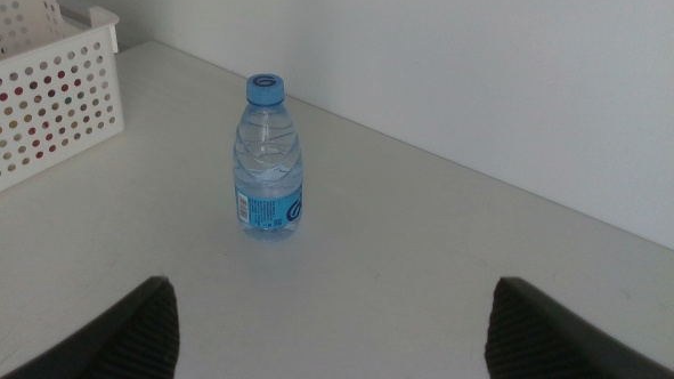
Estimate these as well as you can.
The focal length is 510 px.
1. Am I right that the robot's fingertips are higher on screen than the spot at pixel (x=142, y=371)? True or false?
True.
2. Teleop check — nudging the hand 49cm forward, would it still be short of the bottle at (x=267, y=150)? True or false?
false
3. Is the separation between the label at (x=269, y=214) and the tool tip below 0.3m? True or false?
false
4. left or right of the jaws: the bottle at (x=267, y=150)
Easy: left.
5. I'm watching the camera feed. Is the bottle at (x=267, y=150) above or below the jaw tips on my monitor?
In the 2D image, the bottle at (x=267, y=150) is above the jaw tips.
